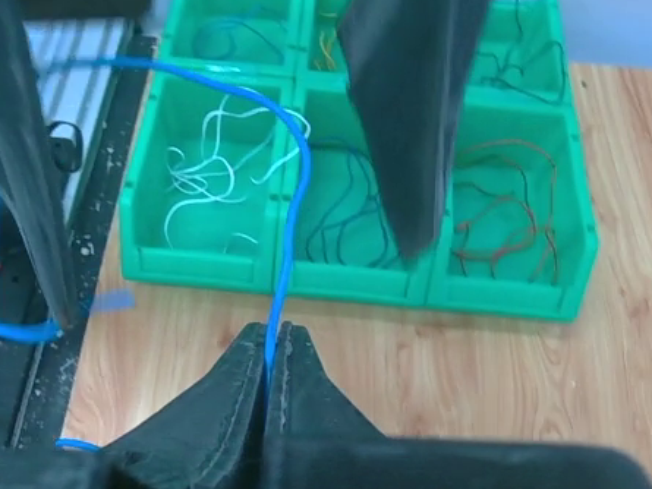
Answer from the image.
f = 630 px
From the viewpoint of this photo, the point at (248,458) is 7 centimeters away.
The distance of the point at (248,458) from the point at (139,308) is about 46 centimeters.
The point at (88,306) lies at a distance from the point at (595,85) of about 55 centimeters.
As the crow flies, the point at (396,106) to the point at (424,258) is 33 centimeters.
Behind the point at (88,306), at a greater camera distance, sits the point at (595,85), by 16 centimeters.
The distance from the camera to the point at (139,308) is 51 centimeters.
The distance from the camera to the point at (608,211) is 60 centimeters.
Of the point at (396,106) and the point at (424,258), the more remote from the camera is the point at (424,258).
